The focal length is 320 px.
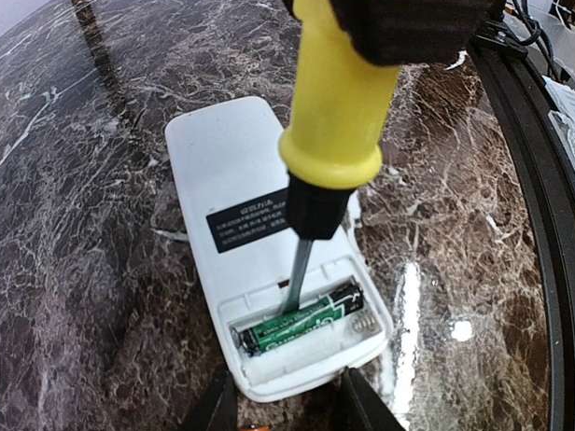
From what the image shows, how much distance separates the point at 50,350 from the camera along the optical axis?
0.099 meters

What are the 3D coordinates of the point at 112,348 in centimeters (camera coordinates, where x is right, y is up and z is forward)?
(-6.7, -5.1, 10.3)

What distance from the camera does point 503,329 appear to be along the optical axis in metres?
0.106

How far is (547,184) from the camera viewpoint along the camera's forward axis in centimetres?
14.8

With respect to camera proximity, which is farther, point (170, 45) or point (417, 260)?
point (170, 45)

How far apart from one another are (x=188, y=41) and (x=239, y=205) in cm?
19.3

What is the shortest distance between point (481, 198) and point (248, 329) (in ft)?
0.417

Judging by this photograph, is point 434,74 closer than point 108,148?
No

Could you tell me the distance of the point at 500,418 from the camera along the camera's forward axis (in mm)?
86

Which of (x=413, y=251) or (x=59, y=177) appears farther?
(x=59, y=177)

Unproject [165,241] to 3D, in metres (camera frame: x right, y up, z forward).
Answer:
(-0.052, -0.011, 0.129)

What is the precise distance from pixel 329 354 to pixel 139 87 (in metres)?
0.203

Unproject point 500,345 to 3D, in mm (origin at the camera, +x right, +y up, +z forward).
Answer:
(86, -52, 102)

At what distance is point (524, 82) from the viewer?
210mm

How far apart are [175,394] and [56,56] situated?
1.114 feet

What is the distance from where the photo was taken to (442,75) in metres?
0.204

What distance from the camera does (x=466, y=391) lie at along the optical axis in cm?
9.4

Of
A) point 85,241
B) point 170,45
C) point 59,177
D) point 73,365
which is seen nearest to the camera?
point 73,365

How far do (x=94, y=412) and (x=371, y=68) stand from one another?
13.4 cm

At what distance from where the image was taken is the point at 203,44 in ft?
0.740

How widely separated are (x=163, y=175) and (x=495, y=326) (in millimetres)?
165

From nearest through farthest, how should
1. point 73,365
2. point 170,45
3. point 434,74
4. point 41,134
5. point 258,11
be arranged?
point 73,365 → point 41,134 → point 434,74 → point 170,45 → point 258,11

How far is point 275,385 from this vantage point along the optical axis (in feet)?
0.287
